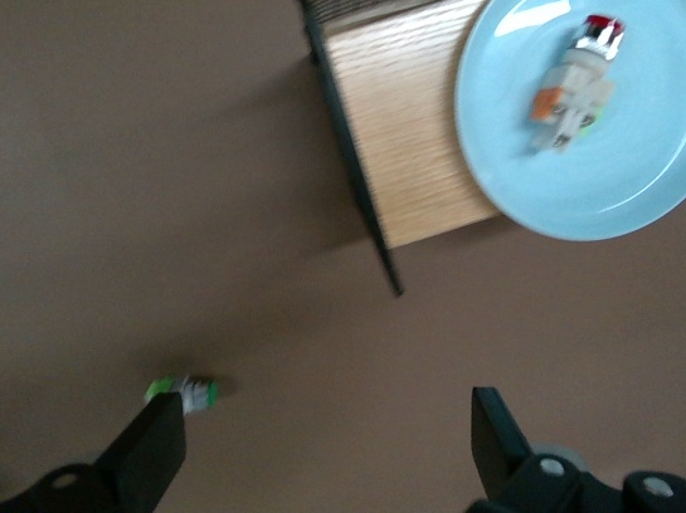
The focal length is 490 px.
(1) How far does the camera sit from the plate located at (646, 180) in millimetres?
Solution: 313
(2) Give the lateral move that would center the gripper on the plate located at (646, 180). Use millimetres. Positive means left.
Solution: -194
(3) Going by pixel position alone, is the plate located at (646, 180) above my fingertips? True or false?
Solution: true
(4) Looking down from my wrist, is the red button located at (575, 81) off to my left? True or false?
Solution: false
